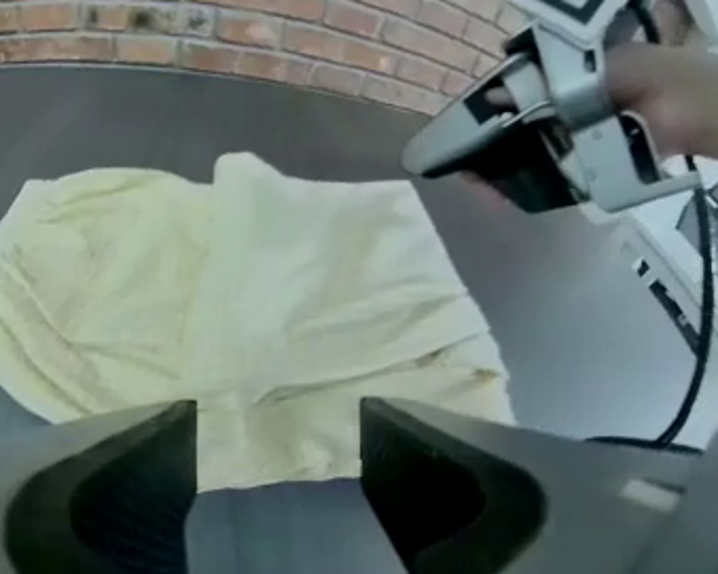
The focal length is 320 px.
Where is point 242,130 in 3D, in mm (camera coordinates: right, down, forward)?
(-141, -199, 354)

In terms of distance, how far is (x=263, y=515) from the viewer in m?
0.13

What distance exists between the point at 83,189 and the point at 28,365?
6.00 inches

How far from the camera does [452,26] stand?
53.1cm

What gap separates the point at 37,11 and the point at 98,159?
0.42 meters

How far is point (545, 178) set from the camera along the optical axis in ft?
0.69

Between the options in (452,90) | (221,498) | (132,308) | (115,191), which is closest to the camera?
(221,498)

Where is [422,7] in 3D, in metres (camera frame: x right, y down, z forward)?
(0.149, -0.519, 0.486)

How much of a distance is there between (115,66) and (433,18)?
1.995 feet

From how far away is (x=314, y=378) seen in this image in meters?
0.17

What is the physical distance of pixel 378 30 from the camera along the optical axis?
0.50 metres

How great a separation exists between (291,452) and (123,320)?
11.8cm

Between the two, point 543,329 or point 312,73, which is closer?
point 543,329

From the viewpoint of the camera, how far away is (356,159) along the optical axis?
0.40 m

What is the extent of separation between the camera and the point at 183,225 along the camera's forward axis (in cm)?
21.0

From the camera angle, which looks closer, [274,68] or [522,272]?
[522,272]

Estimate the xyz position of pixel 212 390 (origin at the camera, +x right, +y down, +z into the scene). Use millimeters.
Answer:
(-72, 55, 149)

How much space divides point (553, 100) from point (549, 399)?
216 mm

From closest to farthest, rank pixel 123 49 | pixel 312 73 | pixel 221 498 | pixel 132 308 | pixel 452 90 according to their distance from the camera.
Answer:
pixel 221 498
pixel 132 308
pixel 123 49
pixel 312 73
pixel 452 90

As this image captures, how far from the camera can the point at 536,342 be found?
0.946 ft

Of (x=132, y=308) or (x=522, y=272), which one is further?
(x=522, y=272)

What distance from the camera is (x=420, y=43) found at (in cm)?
54.2

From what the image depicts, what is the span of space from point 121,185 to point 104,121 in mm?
158
